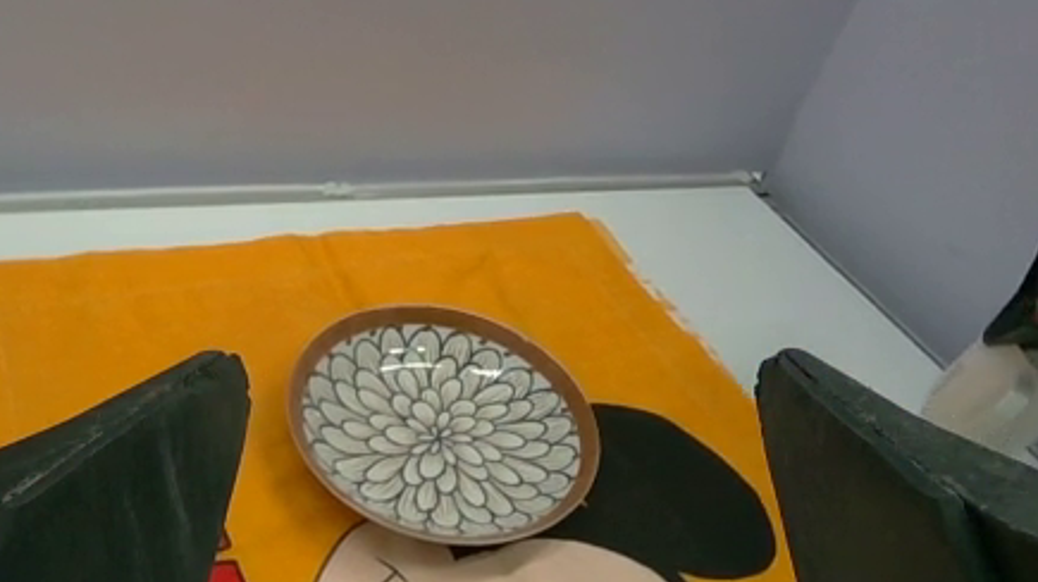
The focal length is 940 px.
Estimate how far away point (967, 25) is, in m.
0.912
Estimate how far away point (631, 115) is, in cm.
97.6
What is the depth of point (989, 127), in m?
0.904
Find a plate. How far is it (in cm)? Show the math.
Position in the image: (433, 418)
Opposite edges: (289, 424), (595, 424)
Size in pixels = 595 − 289 = 306 px
Physical size ≈ 20.3 cm
Depth = focal length × physical size ÷ size in pixels = 940 × 20.3 ÷ 306 = 62.4 cm
